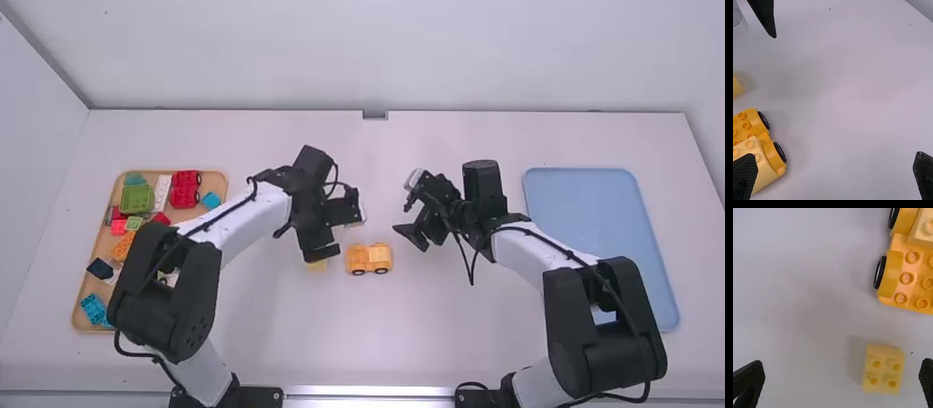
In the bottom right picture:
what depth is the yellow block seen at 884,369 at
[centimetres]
13.8 cm
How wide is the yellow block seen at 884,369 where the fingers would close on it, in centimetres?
3.2 cm
